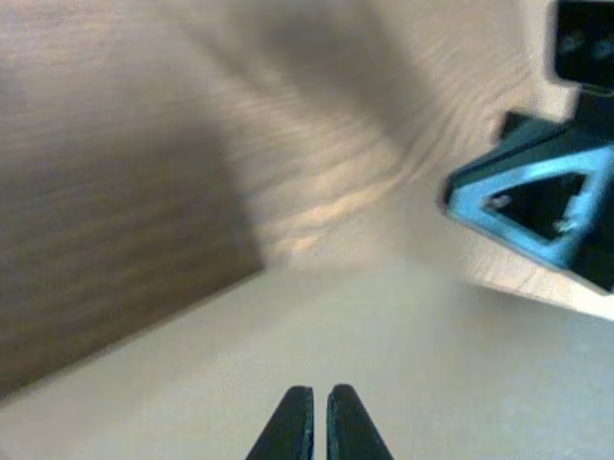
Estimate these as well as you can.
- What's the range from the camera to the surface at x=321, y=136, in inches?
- It's about 16 in away.
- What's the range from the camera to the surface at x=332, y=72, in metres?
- Depth: 0.42 m.
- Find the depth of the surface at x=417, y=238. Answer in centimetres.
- 50 cm or so.
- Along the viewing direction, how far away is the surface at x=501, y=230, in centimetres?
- That's 22 cm.
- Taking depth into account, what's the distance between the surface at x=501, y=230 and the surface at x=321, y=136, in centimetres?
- About 21 cm, straight-line.
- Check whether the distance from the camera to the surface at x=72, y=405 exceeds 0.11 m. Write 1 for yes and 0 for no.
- 1
